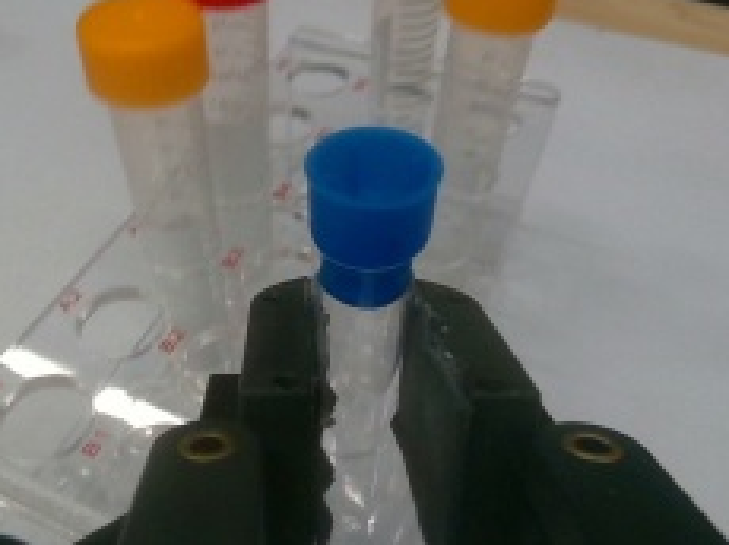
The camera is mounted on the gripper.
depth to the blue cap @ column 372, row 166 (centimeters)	7
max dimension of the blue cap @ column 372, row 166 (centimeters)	2
